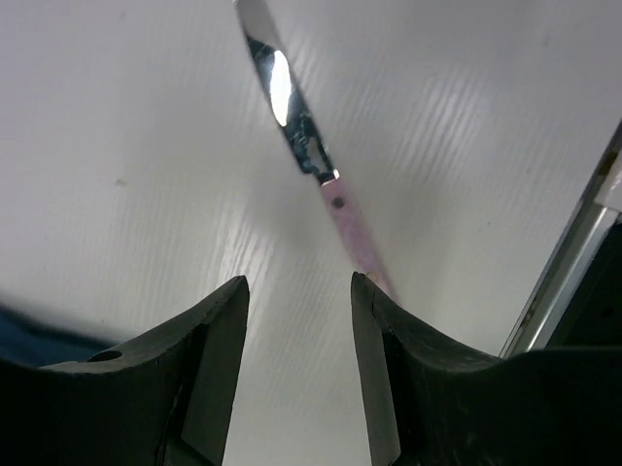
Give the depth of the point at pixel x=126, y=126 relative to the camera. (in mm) 203
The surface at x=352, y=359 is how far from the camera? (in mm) 236
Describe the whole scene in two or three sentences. A table knife with a shiny metal blade and a pinkish handle lies on a plain, pale surface. Two dark gripper fingers reach in from the bottom of the view, near the end of the handle. There is something dark blue at the lower left and a metallic edge beside a dark area at the right.
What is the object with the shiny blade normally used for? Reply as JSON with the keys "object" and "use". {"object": "knife", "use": "cutting or spreading food"}
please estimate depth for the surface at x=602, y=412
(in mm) 31
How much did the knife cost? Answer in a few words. Can't tell from the photo.
